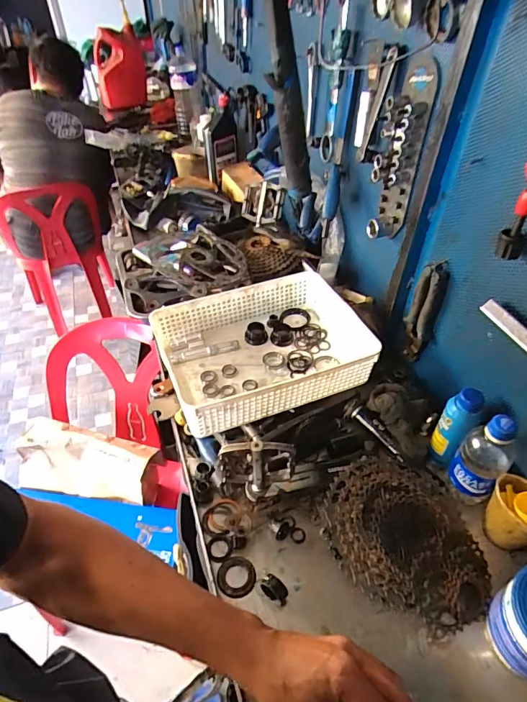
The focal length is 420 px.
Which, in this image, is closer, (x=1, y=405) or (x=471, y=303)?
(x=471, y=303)

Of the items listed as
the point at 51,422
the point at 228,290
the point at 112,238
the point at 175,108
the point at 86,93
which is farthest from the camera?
the point at 112,238

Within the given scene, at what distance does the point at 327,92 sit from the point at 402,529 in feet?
2.454

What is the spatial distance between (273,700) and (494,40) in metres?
0.685

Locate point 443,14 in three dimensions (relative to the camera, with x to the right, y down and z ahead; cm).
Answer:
(21.6, -40.3, 50.5)

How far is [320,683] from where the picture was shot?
1.093 ft

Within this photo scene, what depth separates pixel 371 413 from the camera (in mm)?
697

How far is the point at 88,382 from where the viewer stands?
6.200 feet

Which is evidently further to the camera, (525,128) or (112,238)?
(112,238)

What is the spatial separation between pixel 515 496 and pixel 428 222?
39.3 cm

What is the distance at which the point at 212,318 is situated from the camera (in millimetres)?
796

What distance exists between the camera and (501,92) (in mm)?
484

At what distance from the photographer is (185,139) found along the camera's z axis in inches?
64.03

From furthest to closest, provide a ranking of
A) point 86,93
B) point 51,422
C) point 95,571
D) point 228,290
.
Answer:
1. point 86,93
2. point 51,422
3. point 228,290
4. point 95,571

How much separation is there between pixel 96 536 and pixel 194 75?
1735 millimetres

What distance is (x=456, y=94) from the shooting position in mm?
517

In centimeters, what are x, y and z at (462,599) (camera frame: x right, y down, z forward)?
(23.9, 29.9, 50.7)

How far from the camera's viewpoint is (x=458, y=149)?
0.551m

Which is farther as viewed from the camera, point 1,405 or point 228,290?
point 1,405

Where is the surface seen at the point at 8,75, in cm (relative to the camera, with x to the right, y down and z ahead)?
(-121.2, -130.7, 200.6)

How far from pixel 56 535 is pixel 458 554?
1.544 ft

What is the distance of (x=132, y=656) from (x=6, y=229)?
1.592 metres

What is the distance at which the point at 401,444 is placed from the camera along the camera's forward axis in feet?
2.087
